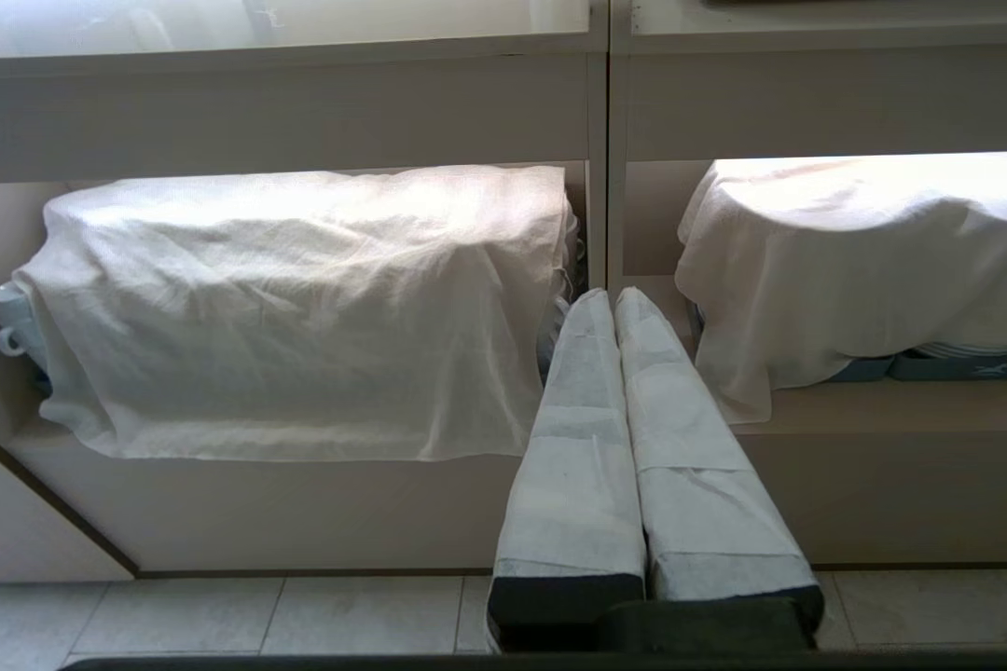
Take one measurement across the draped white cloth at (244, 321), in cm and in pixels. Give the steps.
Actual size ≈ 74.1 cm
Edge pixels: (1, 331), (550, 309)
Apparent size = √((550 − 1)² + (331 − 309)²) = 549 px
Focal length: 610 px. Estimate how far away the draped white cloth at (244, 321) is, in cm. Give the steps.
Distance = focal length × actual size ÷ apparent size = 610 × 74.1 ÷ 549 = 82.3 cm
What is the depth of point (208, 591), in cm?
111.8
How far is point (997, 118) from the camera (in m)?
0.51
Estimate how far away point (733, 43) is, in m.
0.46
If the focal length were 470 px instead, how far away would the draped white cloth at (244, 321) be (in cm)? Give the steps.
Distance = focal length × actual size ÷ apparent size = 470 × 74.1 ÷ 549 = 63.4 cm
